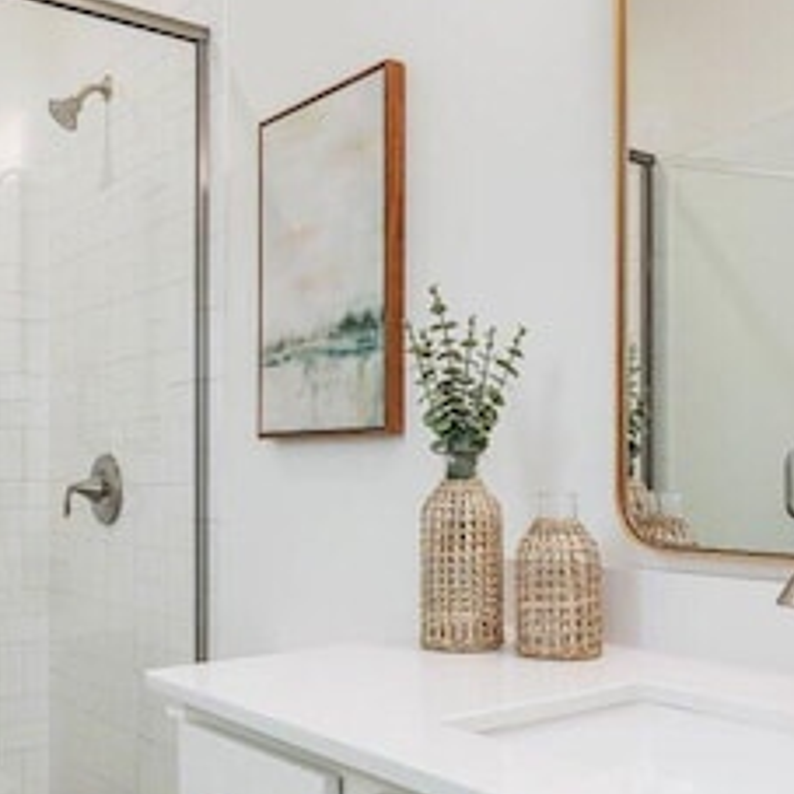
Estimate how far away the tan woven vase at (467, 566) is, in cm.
142.5
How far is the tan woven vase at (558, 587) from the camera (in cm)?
132.1
